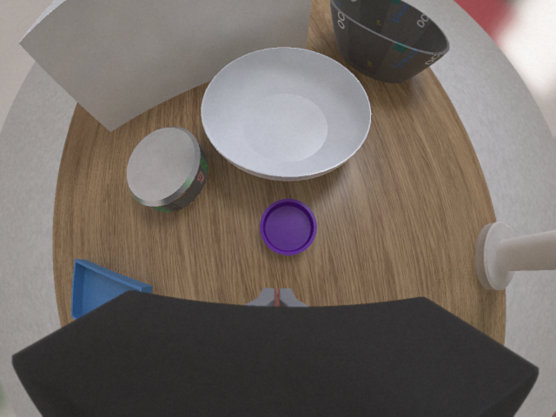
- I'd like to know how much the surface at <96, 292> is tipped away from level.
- 0 deg
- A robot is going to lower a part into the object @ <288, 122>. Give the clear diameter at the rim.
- 158 mm
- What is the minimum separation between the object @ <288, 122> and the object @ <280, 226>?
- 18 mm
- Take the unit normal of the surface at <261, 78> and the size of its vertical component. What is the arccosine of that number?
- 44 deg
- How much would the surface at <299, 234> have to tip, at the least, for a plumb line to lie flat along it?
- 90 deg
